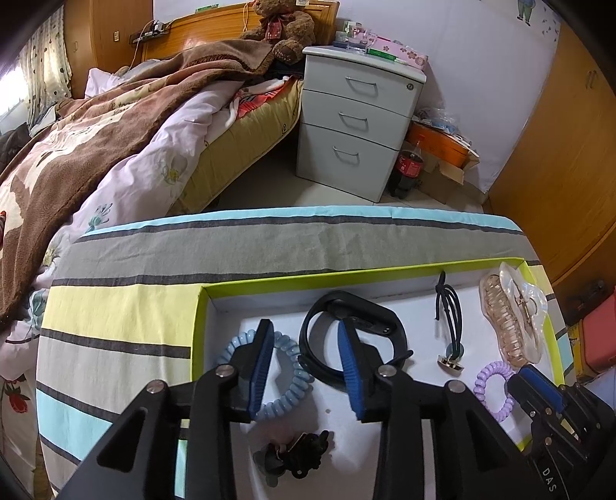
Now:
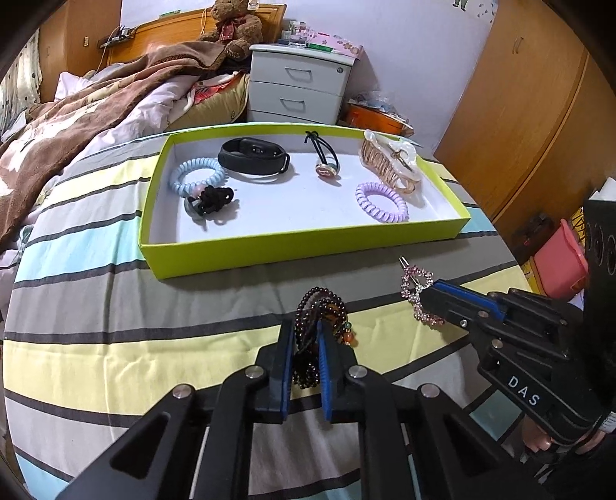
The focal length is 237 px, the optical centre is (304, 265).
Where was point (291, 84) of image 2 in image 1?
[353, 97]
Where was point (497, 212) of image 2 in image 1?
[557, 277]
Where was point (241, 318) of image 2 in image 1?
out of view
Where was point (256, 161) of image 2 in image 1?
hidden
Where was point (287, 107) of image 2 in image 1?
[347, 123]
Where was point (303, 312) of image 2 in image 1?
out of view
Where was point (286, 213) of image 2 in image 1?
hidden
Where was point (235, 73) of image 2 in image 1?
[286, 79]
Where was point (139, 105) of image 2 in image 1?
[166, 123]
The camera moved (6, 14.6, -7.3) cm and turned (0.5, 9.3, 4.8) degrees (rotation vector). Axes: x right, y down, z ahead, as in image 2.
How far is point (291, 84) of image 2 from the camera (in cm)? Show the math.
Same point in image 1: (353, 97)
Lens distortion: too large to triangulate
Depth by eye ≈ 72.3 cm
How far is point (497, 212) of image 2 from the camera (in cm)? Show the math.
Same point in image 1: (557, 277)
Lens distortion: too large to triangulate
Depth by eye ≈ 57.9 cm
